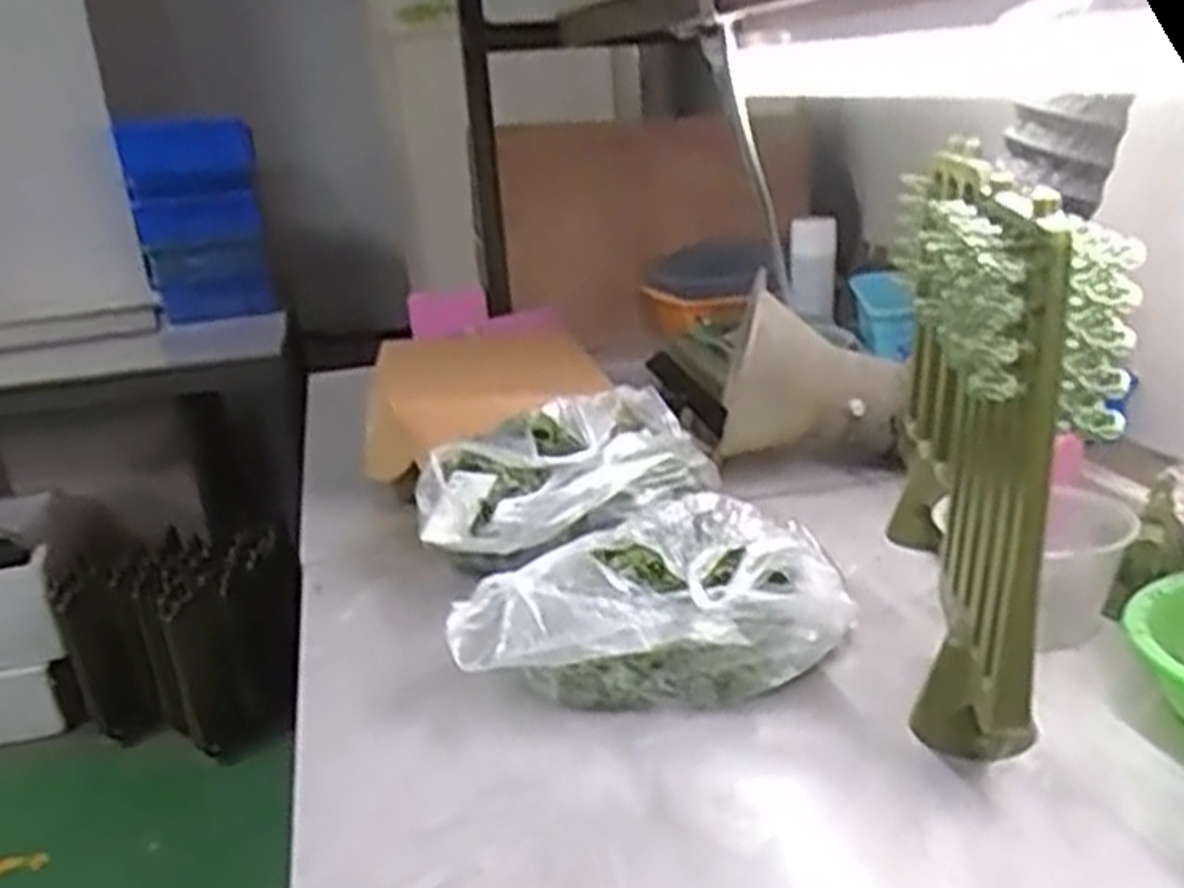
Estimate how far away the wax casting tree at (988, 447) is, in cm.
62.8
